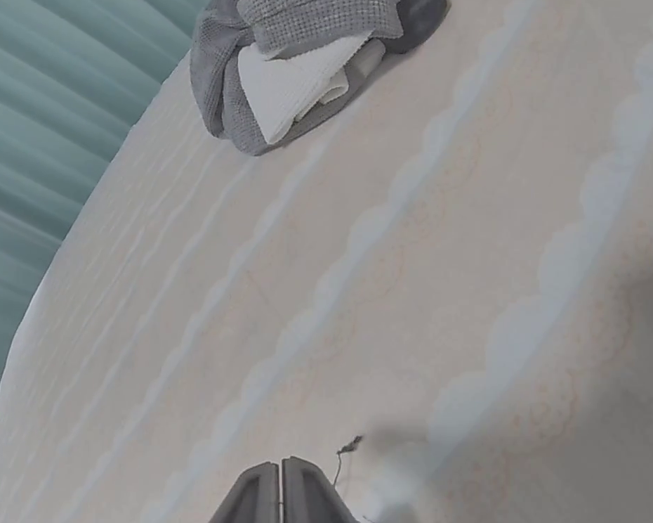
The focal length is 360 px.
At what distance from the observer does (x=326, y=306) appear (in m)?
0.162

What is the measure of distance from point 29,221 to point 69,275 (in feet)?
2.590

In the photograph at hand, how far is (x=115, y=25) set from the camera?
0.989m

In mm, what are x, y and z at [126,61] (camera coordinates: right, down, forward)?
(-680, -716, 1063)

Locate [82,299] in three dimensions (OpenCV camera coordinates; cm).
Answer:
(-38.2, 5.7, 49.1)

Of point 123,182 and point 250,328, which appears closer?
point 250,328

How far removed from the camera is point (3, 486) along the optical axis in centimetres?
45.4

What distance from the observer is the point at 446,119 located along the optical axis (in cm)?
16.6

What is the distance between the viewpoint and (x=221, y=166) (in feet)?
1.043

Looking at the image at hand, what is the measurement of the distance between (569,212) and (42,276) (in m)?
1.722

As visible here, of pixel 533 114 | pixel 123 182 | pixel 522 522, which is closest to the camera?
pixel 522 522

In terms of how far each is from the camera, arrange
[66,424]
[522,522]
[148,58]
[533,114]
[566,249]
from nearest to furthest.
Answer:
1. [522,522]
2. [566,249]
3. [533,114]
4. [66,424]
5. [148,58]

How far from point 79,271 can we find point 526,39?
737 mm

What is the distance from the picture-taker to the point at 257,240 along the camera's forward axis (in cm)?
22.2

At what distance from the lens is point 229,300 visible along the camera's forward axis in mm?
211

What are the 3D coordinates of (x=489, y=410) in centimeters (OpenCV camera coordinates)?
(5.0, 4.4, 10.2)

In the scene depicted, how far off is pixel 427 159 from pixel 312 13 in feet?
0.350

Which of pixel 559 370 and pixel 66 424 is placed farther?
pixel 66 424

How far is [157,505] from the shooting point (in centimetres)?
16.9

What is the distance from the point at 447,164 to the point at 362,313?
74 millimetres

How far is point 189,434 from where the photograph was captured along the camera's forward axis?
18.0cm

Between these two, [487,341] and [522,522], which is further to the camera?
[487,341]

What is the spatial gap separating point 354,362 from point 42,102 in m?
1.437
